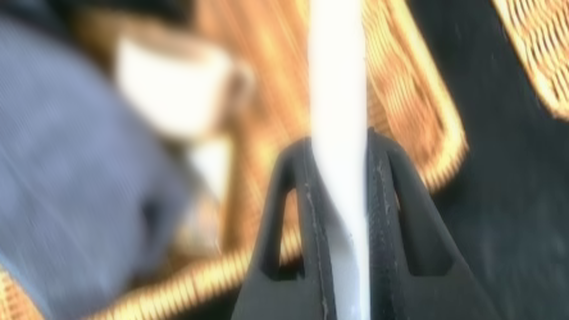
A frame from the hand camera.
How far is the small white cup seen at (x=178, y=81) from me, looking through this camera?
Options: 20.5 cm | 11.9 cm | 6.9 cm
20.5 cm
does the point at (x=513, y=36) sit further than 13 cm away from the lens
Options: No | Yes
Yes
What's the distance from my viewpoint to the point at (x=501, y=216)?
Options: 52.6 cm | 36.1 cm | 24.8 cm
24.8 cm
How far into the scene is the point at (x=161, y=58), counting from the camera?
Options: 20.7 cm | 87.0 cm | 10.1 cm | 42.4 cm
20.7 cm
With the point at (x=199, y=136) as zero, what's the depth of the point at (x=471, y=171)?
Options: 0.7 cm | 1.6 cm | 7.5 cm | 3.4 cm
3.4 cm
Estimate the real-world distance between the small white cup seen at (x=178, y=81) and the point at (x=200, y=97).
1.3 cm
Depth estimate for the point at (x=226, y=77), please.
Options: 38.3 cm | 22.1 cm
22.1 cm
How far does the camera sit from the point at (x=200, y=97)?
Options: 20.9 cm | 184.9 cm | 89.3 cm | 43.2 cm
20.9 cm
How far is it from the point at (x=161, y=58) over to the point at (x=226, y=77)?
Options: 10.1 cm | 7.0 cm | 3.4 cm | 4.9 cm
3.4 cm
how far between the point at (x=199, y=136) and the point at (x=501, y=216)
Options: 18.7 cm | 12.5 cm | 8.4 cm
18.7 cm
